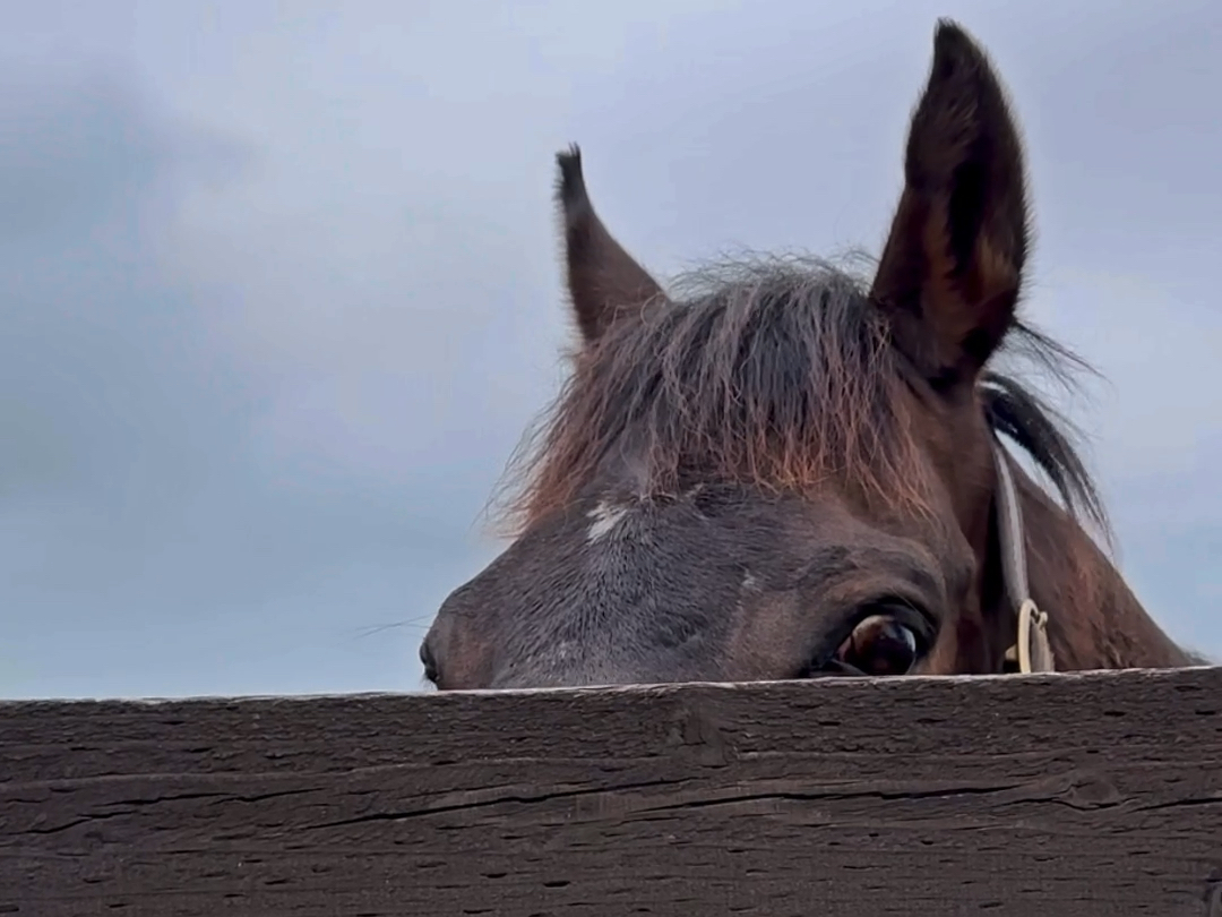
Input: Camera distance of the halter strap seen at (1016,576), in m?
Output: 1.128
